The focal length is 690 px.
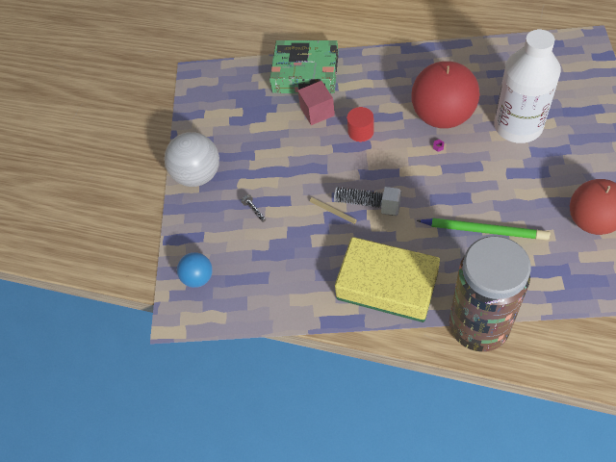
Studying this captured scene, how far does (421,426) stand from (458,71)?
2.840ft

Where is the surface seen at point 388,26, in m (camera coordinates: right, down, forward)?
(0.115, -0.292, 0.989)

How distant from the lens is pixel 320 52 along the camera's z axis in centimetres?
93.4

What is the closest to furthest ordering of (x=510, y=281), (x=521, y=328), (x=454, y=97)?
(x=510, y=281) < (x=521, y=328) < (x=454, y=97)

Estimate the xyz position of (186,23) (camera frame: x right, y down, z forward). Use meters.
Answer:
(-0.181, -0.308, 1.031)

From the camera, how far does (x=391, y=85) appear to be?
0.93 m

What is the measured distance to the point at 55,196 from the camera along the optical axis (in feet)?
2.91

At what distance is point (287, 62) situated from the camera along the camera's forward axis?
931mm

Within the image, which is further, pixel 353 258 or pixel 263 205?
pixel 263 205

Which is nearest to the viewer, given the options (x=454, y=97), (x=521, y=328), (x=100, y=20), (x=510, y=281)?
(x=510, y=281)

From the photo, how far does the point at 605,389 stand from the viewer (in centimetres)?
69.5

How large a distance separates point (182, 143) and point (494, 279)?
40.5 cm

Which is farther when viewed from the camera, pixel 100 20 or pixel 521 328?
pixel 100 20

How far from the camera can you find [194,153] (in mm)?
820

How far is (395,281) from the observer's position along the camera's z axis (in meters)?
0.74

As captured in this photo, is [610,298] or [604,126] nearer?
[610,298]

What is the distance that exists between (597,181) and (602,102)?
0.17 metres

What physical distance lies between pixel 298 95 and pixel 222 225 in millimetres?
202

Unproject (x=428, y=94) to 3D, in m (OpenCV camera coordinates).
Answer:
(0.145, -0.163, 0.830)

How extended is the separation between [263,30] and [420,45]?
0.749 feet

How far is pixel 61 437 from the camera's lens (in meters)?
1.51

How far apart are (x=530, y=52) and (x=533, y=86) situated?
0.04 m

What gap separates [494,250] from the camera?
2.064ft
